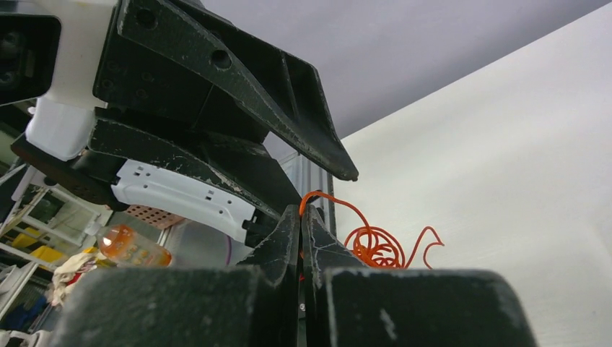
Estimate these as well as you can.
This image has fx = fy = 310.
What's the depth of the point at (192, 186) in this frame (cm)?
about 44.6 cm
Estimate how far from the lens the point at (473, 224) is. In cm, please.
about 40.6 cm
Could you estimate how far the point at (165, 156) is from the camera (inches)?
about 6.6 in
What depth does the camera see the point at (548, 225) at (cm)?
about 35.4 cm
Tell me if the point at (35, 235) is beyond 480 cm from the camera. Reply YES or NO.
NO
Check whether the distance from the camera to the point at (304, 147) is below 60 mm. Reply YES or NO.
NO
